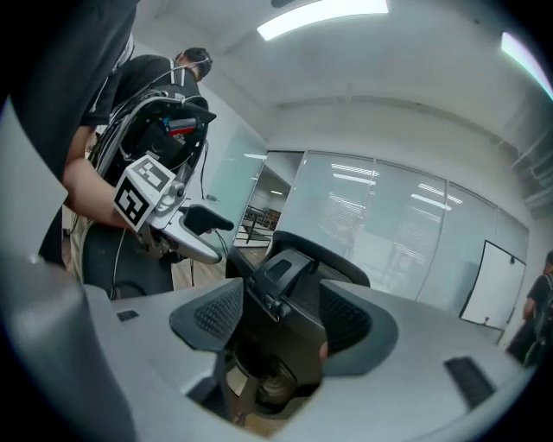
Estimate how far from the lens the spot at pixel (359, 151) is. Answer in m. Answer: 1.49
Estimate how far from the lens the spot at pixel (304, 150) is. Answer in m. Answer: 1.98
Estimate how far from the lens the spot at pixel (337, 227) is. Answer in m. Answer: 1.56
Estimate how far from the lens the spot at pixel (238, 176) is. Answer in m. Answer: 2.24
Estimate how far from the lens the spot at pixel (274, 138) is. Answer in m. Answer: 2.40
Estimate how far from the lens the spot at pixel (359, 174) is. Answer in m. Answer: 1.48
Please give distance of the spot at pixel (304, 150) from the spot at pixel (359, 151). Answer in m. Answer: 0.86
What's the distance from my viewpoint to the spot at pixel (254, 172) in m? Answer: 2.44
